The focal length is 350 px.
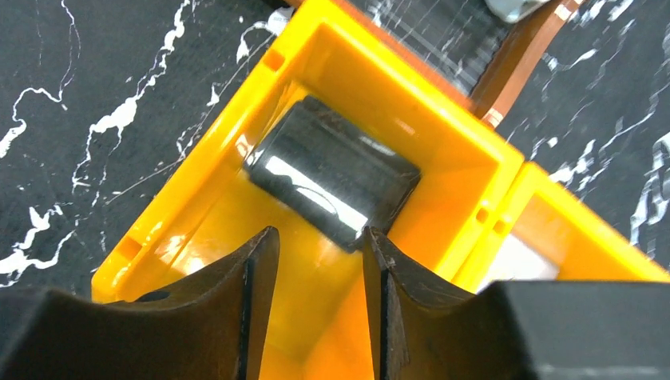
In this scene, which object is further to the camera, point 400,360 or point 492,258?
point 492,258

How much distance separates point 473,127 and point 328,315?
13.8 cm

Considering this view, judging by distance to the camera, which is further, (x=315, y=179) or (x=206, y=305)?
(x=315, y=179)

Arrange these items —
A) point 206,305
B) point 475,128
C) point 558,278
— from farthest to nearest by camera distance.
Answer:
point 558,278 > point 475,128 > point 206,305

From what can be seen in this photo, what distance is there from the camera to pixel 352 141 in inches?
8.36

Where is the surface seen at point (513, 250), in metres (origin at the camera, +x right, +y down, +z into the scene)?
(0.119, 0.040, 0.230)

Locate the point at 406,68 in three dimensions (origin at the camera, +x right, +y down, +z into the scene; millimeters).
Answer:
(30, -51, 145)

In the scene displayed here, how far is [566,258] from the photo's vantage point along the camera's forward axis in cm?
20.9

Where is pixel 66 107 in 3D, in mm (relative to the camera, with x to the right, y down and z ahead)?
(-148, -45, 190)

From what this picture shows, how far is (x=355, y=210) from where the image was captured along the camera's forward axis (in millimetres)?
212

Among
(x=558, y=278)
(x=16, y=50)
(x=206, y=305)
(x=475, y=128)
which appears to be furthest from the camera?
(x=558, y=278)

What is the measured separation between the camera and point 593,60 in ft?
0.854

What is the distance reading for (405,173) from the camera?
8.61 inches

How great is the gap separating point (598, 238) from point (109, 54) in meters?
0.276

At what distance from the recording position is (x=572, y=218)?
0.532 ft

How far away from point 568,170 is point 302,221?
20.1 cm

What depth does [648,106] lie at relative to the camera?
27.0 cm

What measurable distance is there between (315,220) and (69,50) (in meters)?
0.167

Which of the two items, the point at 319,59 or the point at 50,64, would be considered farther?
the point at 50,64

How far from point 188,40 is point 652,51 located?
1.132 ft

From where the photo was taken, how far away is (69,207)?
0.190 meters

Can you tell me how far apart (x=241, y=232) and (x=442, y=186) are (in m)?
0.119

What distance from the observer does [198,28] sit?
20.4 cm
